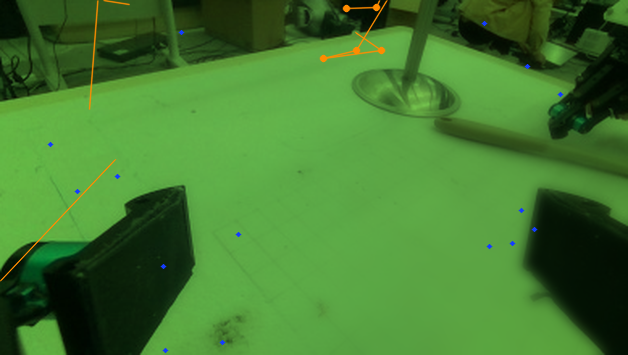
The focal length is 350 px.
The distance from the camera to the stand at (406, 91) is 18.5 inches.
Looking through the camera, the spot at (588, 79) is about 14.8 inches away.
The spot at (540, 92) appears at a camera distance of 21.8 inches.
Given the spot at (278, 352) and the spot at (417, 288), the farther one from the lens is the spot at (417, 288).
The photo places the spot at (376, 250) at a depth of 10.1 inches.
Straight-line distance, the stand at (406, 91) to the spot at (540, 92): 10.0 inches.
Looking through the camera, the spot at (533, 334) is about 8.4 inches away.
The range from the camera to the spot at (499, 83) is 22.5 inches.
